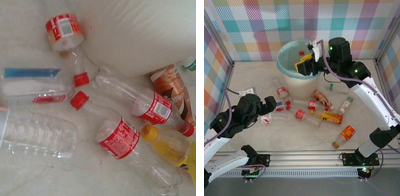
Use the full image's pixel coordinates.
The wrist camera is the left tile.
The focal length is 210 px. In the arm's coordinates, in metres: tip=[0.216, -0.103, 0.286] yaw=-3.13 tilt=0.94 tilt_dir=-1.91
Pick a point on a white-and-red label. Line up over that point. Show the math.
White-and-red label: at (3, 129)
Spot straight below the gripper: (4, 160)
Gap right in the picture ≈ -0.014 m
Gap up in the picture ≈ 0.036 m
Picture right, in the arm's axes = (cos(yaw), sin(yaw)) = (cos(-3.13), sin(-3.13)) = (-1.000, -0.012)
Picture up, in the arm's axes = (-sin(yaw), cos(yaw)) = (0.012, -1.000)
Move = gap right · picture right + gap up · picture up = -0.014 · (-1.000, -0.012) + 0.036 · (0.012, -1.000) = (0.014, -0.036) m
Goal = tip + move = (0.216, -0.103) + (0.014, -0.036) = (0.230, -0.139) m
Distance to move = √(0.014² + (-0.036)²) = 0.039 m
Lined up to begin with (within 0.02 m)? 0.039 ≥ 0.02, so no
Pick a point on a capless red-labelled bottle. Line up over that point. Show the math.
Capless red-labelled bottle: at (62, 24)
Spot straight below the gripper: (4, 160)
Gap right in the picture ≈ 0.061 m
Gap up in the picture ≈ 0.218 m
Picture right, in the arm's axes = (cos(yaw), sin(yaw)) = (cos(-3.13), sin(-3.13)) = (-1.000, -0.012)
Picture up, in the arm's axes = (-sin(yaw), cos(yaw)) = (0.012, -1.000)
Move = gap right · picture right + gap up · picture up = 0.061 · (-1.000, -0.012) + 0.218 · (0.012, -1.000) = (-0.058, -0.219) m
Goal = tip + move = (0.216, -0.103) + (-0.058, -0.219) = (0.158, -0.322) m
Distance to move = √((-0.058)² + (-0.219)²) = 0.227 m
Lined up to begin with (within 0.02 m)? 0.227 ≥ 0.02, so no
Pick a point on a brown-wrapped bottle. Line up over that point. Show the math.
Brown-wrapped bottle: at (172, 89)
Spot straight below the gripper: (4, 160)
Gap right in the picture ≈ 0.308 m
Gap up in the picture ≈ 0.135 m
Picture right, in the arm's axes = (cos(yaw), sin(yaw)) = (cos(-3.13), sin(-3.13)) = (-1.000, -0.012)
Picture up, in the arm's axes = (-sin(yaw), cos(yaw)) = (0.012, -1.000)
Move = gap right · picture right + gap up · picture up = 0.308 · (-1.000, -0.012) + 0.135 · (0.012, -1.000) = (-0.306, -0.139) m
Goal = tip + move = (0.216, -0.103) + (-0.306, -0.139) = (-0.090, -0.242) m
Distance to move = √((-0.306)² + (-0.139)²) = 0.336 m
Lined up to begin with (within 0.02 m)? 0.336 ≥ 0.02, so no
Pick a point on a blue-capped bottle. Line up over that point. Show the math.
Blue-capped bottle: at (19, 86)
Spot straight below the gripper: (4, 160)
Gap right in the picture ≈ 0.003 m
Gap up in the picture ≈ 0.105 m
Picture right, in the arm's axes = (cos(yaw), sin(yaw)) = (cos(-3.13), sin(-3.13)) = (-1.000, -0.012)
Picture up, in the arm's axes = (-sin(yaw), cos(yaw)) = (0.012, -1.000)
Move = gap right · picture right + gap up · picture up = 0.003 · (-1.000, -0.012) + 0.105 · (0.012, -1.000) = (-0.002, -0.105) m
Goal = tip + move = (0.216, -0.103) + (-0.002, -0.105) = (0.214, -0.208) m
Distance to move = √((-0.002)² + (-0.105)²) = 0.105 m
Lined up to begin with (within 0.02 m)? 0.105 ≥ 0.02, so no
